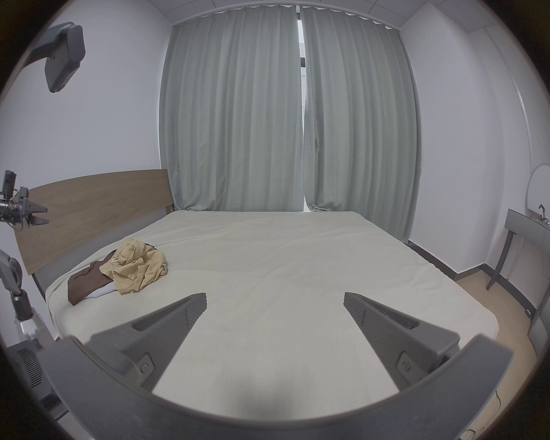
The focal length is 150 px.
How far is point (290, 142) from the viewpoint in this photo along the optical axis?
1.271 metres

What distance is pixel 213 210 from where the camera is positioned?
150.3cm

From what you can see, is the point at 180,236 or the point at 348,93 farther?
the point at 348,93

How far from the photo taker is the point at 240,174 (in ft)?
4.606

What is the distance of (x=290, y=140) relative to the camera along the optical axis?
1.264m

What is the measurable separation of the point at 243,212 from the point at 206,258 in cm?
86.3

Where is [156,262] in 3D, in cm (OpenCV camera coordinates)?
(-49.1, 17.6, 50.5)

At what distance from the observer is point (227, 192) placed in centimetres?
146.1

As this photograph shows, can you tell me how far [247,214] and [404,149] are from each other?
1.764 m

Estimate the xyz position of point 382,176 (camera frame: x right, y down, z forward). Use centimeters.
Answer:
(110.7, -45.3, 127.7)

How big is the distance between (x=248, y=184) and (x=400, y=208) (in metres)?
1.668

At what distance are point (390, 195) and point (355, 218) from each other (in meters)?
0.572

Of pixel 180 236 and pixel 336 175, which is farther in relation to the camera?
pixel 336 175

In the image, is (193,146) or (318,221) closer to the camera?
(318,221)

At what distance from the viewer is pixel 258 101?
1.146 meters

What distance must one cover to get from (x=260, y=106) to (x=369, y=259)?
1.470 m

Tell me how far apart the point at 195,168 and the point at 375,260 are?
5.462 feet

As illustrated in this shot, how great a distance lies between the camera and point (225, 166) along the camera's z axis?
1.398 metres

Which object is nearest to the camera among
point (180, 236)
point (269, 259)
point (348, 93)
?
point (269, 259)

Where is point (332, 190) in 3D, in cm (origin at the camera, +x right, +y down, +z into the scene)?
(56.3, -28.7, 137.8)

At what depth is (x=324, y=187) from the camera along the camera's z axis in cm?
136.7

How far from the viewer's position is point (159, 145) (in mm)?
1245

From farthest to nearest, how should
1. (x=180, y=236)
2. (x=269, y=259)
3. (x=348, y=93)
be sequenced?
(x=348, y=93) > (x=180, y=236) > (x=269, y=259)
